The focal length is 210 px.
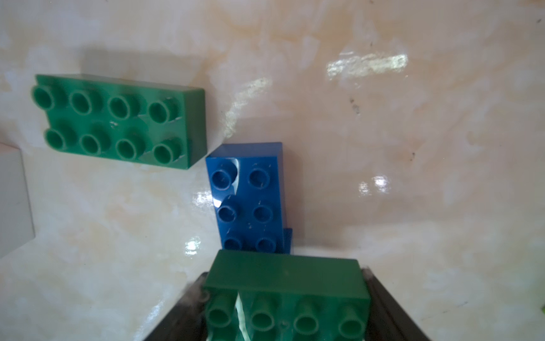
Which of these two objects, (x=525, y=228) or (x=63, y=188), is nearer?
(x=525, y=228)

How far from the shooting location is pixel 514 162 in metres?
0.094

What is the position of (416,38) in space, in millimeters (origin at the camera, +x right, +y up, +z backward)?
(58, 50, -83)

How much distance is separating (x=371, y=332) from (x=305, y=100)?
91 mm

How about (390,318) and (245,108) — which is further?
(245,108)

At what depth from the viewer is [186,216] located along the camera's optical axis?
0.129m

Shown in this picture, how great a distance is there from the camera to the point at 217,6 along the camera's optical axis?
3.51 inches

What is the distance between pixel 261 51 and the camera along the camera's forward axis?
9.3 cm

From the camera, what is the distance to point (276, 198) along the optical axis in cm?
9.6

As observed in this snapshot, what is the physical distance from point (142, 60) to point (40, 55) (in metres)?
0.053

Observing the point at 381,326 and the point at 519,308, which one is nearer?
the point at 381,326

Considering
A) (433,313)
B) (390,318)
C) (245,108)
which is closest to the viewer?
(390,318)

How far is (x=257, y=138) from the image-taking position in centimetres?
10.7

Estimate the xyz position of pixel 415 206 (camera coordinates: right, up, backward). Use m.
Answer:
(0.074, -0.017, -0.108)

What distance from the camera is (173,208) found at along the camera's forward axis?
0.422 feet

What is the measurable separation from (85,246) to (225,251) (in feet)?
0.387

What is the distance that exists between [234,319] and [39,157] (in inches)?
5.62

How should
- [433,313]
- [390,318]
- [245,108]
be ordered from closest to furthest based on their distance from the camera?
1. [390,318]
2. [245,108]
3. [433,313]

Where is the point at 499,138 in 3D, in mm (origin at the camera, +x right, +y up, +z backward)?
(102, 14, -91)

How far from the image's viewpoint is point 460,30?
0.262ft

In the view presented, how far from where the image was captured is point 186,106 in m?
0.088

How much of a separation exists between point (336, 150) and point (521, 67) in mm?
78

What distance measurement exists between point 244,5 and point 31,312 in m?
0.271
